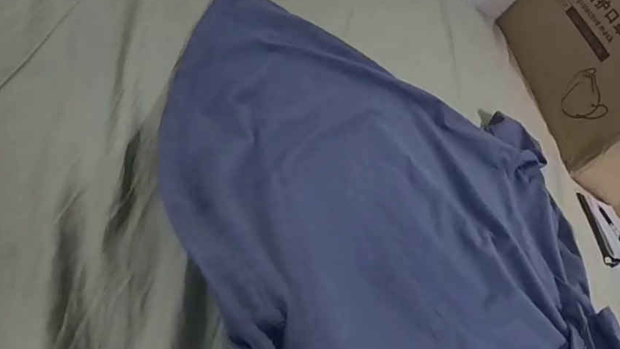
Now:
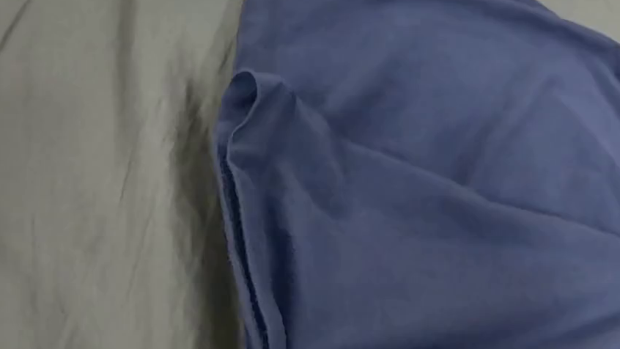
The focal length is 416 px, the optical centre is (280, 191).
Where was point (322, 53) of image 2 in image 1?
[230, 70]
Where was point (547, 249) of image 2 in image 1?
[345, 188]
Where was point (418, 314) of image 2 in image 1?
[259, 191]
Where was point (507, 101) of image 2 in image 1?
[336, 114]
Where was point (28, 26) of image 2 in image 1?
[75, 20]
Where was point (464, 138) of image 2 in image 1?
[302, 125]
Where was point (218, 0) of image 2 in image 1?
[179, 33]
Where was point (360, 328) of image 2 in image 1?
[227, 188]
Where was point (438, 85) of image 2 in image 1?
[293, 98]
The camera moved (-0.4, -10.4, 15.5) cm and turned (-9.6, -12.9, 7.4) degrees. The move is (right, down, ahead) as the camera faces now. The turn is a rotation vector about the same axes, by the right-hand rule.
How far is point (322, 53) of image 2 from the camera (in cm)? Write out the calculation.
Match in image 1: (230, 70)
Lens distortion: small
Corrected for the turn = (230, 70) rotated by (9.6, 12.9, -7.4) degrees = (303, -7)
Shift in y = -7 - 53 = -60 px
Pixels from centre = -7 - 191 = -198 px
Depth = (focal length * move down - pixels from centre * move ahead) / shift = (416 * (-10.4) - (-198) * 15.5) / (-60) = (-4326.4 - (-3069)) / (-60) = -1257.4 / (-60) = 21.0 cm
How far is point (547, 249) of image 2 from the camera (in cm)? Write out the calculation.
Match in image 1: (345, 188)
Lens distortion: too large to triangulate
Depth by eye ~ 18.5 cm
